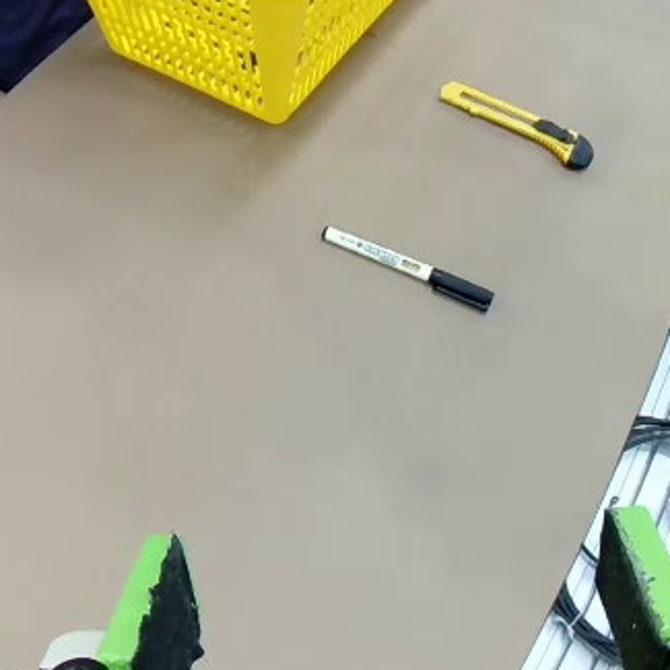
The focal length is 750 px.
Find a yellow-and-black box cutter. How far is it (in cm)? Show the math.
Location: (516, 122)
Edge pixels: (444, 87), (590, 160)
Size in the image = sqrt((590 - 444)**2 + (160 - 87)**2) = 163 px
Physical size ~ 14.3 cm
Depth = focal length * physical size / size in the image = 750 * 14.3 / 163 = 65.8 cm
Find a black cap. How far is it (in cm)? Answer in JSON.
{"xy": [462, 291], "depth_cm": 54.6}
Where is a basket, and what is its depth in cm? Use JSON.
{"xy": [203, 25], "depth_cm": 51.8}
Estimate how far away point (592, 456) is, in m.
0.502
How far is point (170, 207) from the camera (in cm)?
57.0
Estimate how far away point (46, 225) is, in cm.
55.5
